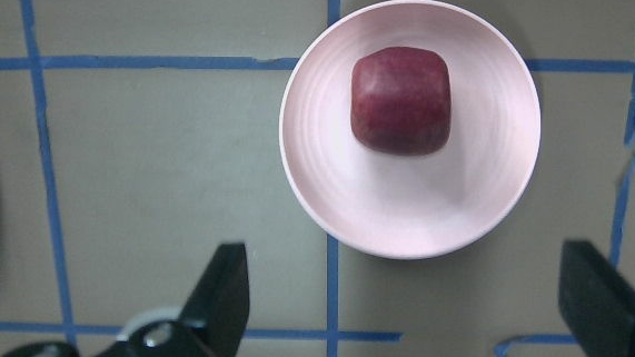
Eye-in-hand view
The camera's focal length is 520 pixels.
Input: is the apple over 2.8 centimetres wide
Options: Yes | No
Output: Yes
